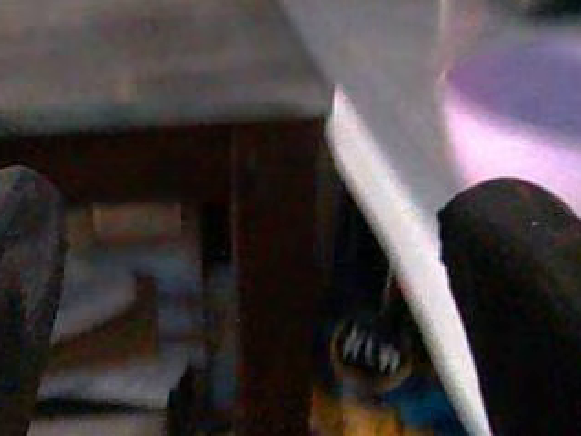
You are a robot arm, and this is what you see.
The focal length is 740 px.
<question>Which sits further from the lens, the surface at x=98, y=411 or the surface at x=294, y=130?</question>
<answer>surface at x=98, y=411</answer>
<question>How far do you reckon the surface at x=294, y=130 is from the surface at x=548, y=374, in centimetres?</question>
<answer>40</answer>
<question>Quick one: depth of the surface at x=462, y=74, in centimetres?</question>
<answer>29</answer>
